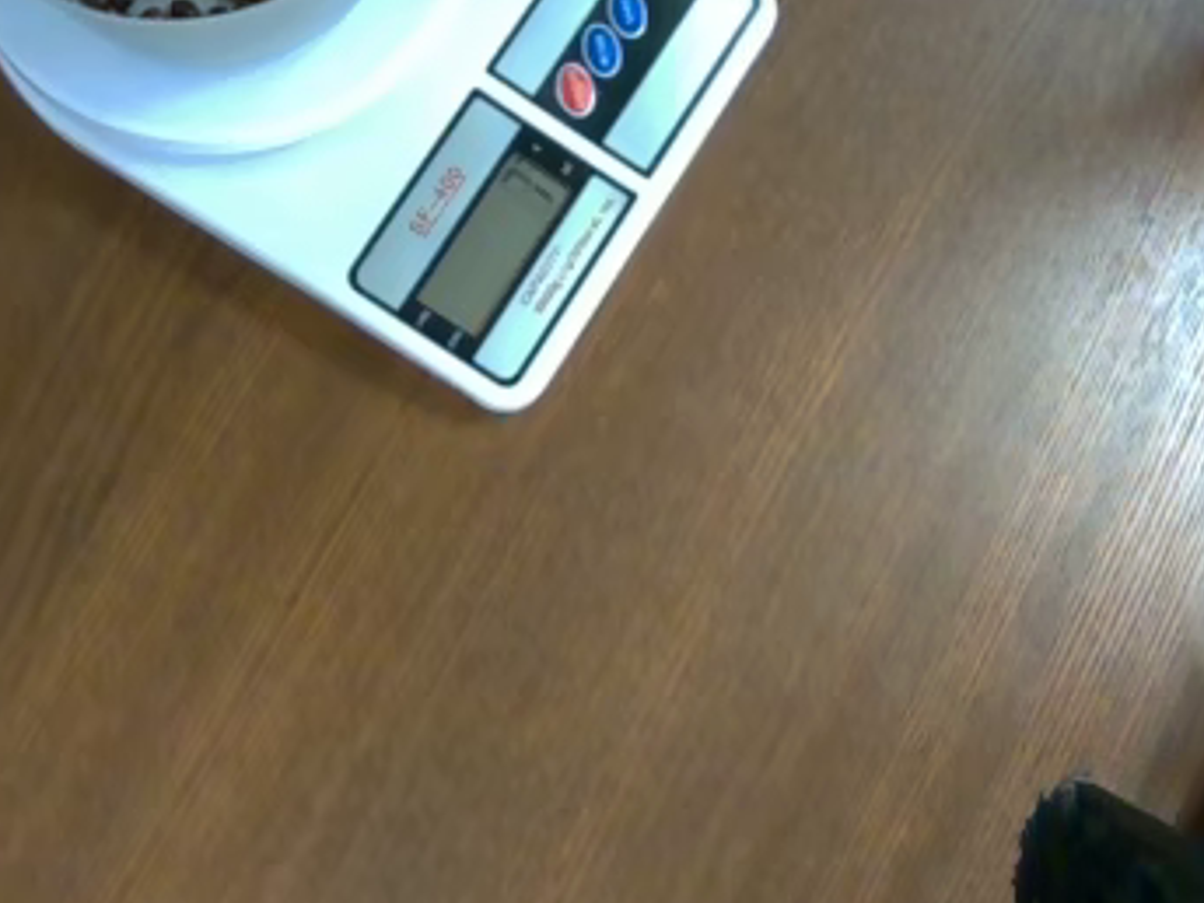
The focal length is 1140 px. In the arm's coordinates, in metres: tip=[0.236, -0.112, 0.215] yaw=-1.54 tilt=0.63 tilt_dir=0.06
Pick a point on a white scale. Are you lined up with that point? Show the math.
White scale: at (432, 166)
Where the gripper would land, going straight down: (520, 694)
Gap right in the picture ≈ -0.027 m
Gap up in the picture ≈ 0.146 m
Picture right, in the arm's axes = (cos(yaw), sin(yaw)) = (cos(-1.54), sin(-1.54)) = (0.031, -1.000)
Picture up, in the arm's axes = (-sin(yaw), cos(yaw)) = (1.000, 0.031)
Move = gap right · picture right + gap up · picture up = -0.027 · (0.031, -1.000) + 0.146 · (1.000, 0.031) = (0.145, 0.032) m
Target = tip + move = (0.236, -0.112) + (0.145, 0.032) = (0.381, -0.080) m
Distance to move = √(0.145² + 0.032²) = 0.148 m
Lined up (within 0.02 m)? 0.148 ≥ 0.02, so no
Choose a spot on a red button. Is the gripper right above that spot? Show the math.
Red button: at (572, 82)
Where the gripper would land, going straight down: (520, 694)
Gap right in the picture ≈ 0.013 m
Gap up in the picture ≈ 0.174 m
Picture right, in the arm's axes = (cos(yaw), sin(yaw)) = (cos(-1.54), sin(-1.54)) = (0.031, -1.000)
Picture up, in the arm's axes = (-sin(yaw), cos(yaw)) = (1.000, 0.031)
Move = gap right · picture right + gap up · picture up = 0.013 · (0.031, -1.000) + 0.174 · (1.000, 0.031) = (0.174, -0.008) m
Target = tip + move = (0.236, -0.112) + (0.174, -0.008) = (0.410, -0.120) m
Distance to move = √(0.174² + (-0.008)²) = 0.174 m
Lined up (within 0.02 m)? 0.174 ≥ 0.02, so no
